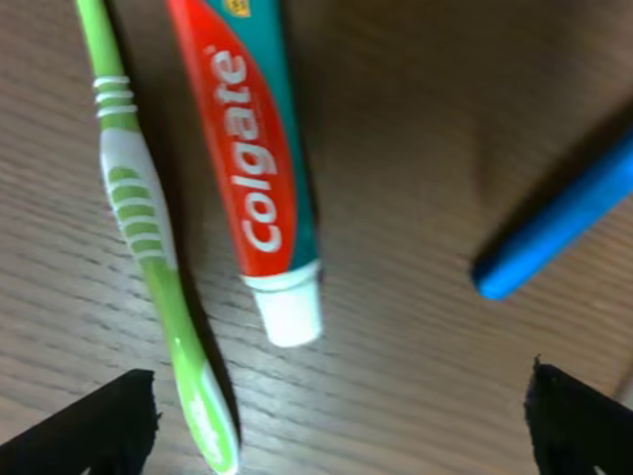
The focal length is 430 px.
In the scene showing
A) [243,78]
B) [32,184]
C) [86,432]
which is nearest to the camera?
[86,432]

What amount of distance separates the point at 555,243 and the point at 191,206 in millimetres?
108

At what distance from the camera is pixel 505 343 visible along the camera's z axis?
0.148 metres

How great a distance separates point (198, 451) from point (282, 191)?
0.102 m

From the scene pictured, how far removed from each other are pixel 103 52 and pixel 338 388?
0.396 ft

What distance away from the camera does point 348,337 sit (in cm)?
14.1

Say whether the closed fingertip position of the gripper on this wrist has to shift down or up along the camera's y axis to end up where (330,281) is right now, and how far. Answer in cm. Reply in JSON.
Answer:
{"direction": "up", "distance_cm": 2.0}

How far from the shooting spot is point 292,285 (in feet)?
0.366

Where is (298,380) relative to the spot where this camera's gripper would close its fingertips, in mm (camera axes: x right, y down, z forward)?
(-9, 14, 50)

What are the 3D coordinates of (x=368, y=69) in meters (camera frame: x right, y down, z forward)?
(0.014, -0.046, 0.117)

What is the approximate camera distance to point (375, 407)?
0.151 metres

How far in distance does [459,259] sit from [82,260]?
4.50 inches

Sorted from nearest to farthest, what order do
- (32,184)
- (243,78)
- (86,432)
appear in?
(86,432) < (243,78) < (32,184)

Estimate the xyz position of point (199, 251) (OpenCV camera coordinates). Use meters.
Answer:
(-0.034, 0.004, 0.128)

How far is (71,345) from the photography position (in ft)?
0.436

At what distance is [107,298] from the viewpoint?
129 mm

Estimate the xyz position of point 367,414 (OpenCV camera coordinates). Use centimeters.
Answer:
(1.8, 6.3, 15.1)

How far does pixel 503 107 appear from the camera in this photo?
123 mm

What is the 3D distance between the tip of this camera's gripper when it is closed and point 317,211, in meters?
0.053

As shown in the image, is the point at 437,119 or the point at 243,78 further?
the point at 437,119

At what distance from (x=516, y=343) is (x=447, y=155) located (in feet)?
0.241

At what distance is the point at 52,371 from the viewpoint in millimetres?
135

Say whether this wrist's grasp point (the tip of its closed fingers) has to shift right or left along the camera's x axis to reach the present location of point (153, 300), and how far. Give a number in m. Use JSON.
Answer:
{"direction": "left", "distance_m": 0.048}

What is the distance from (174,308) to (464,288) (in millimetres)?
91

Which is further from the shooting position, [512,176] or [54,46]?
[512,176]

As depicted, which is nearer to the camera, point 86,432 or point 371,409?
point 86,432

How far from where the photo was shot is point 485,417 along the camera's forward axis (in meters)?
0.157
